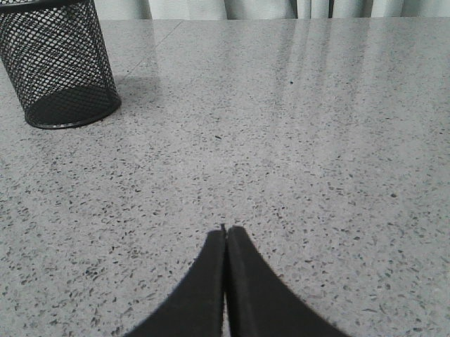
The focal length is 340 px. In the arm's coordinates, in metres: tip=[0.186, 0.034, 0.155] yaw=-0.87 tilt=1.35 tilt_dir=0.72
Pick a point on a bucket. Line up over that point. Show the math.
Bucket: pixel (62, 64)
Where the gripper would land: (239, 328)
Gap right in the image ~ -0.120 m
Gap up in the image ~ 0.181 m
Image right, in the arm's axes = (cos(yaw), sin(yaw)) = (cos(-0.87), sin(-0.87)) = (0.645, -0.764)
Image up, in the arm's axes = (-sin(yaw), cos(yaw)) = (0.764, 0.645)
Move = gap right * image right + gap up * image up = -0.120 * (0.645, -0.764) + 0.181 * (0.764, 0.645) = (0.061, 0.208) m
Target = tip + move = (0.186, 0.034) + (0.061, 0.208) = (0.247, 0.242) m
Length of the move = sqrt(0.061**2 + 0.208**2) = 0.217 m
Lined up before moving (within 0.02 m)? 0.217 >= 0.02, so no
